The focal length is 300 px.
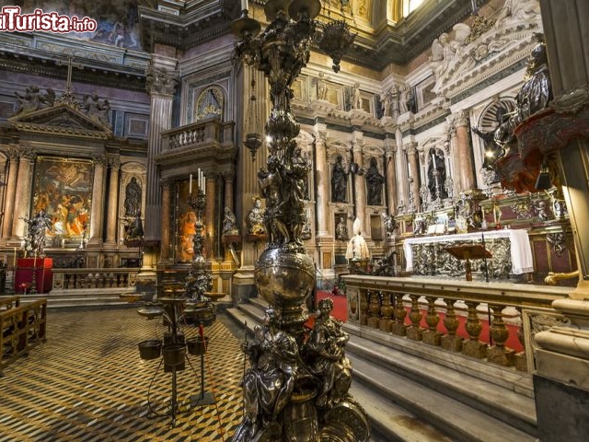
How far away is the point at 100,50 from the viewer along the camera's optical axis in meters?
15.3

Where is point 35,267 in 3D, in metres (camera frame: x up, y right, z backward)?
(-1.48, -8.23, -9.43)

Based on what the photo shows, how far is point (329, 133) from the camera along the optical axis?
12902 millimetres

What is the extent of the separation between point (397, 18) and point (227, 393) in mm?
16315

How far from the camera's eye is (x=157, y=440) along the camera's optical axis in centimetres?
233

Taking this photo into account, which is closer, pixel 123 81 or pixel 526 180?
pixel 526 180

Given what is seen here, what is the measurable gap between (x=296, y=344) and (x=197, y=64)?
12.0 m

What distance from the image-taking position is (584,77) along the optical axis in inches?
73.3

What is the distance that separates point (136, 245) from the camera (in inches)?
400

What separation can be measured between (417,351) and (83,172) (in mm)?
15992

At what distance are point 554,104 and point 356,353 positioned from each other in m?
2.85

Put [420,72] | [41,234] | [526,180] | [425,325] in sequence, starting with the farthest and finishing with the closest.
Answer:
[420,72] > [41,234] > [425,325] > [526,180]

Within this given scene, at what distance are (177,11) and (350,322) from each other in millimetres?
12806

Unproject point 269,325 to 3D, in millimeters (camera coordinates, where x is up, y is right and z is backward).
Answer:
(-643, -157, -1851)

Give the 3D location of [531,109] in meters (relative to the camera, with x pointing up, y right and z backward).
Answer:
(0.81, 1.71, -2.21)

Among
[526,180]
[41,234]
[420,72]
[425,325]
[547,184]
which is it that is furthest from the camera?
[420,72]

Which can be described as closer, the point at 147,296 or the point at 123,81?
the point at 147,296

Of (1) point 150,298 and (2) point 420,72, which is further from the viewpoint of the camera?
(2) point 420,72

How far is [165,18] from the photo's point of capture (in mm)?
10834

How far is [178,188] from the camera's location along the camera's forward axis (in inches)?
408

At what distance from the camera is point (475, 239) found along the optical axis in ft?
24.8

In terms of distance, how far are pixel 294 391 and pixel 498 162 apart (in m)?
2.44

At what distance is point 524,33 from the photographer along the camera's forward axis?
9.34m
